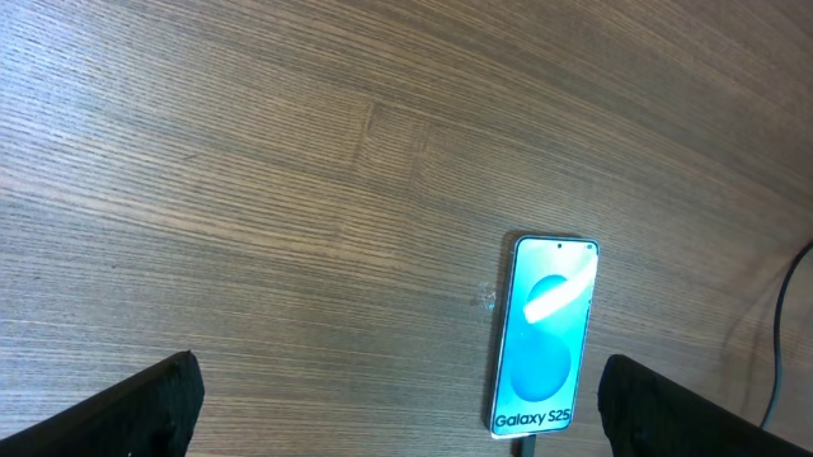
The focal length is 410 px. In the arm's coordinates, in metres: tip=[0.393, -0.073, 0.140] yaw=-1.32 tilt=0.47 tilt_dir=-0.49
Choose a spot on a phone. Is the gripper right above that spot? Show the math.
Phone: at (554, 262)
Spot straight below the gripper: (319, 258)
Gap right in the image ≈ 0.159 m
Gap up in the image ≈ -0.009 m
Image right, in the arm's axes = (cos(yaw), sin(yaw)) = (cos(-1.32), sin(-1.32)) = (0.248, -0.969)
Image up, in the arm's axes = (-sin(yaw), cos(yaw)) = (0.969, 0.248)
Move = gap right × image right + gap up × image up = 0.159 × (0.248, -0.969) + (-0.009) × (0.969, 0.248) = (0.031, -0.156) m
Target = tip + move = (0.393, -0.073) + (0.031, -0.156) = (0.424, -0.229) m
Distance to move = √(0.031² + (-0.156)²) = 0.159 m
Lined up (within 0.02 m)? 0.159 ≥ 0.02, so no
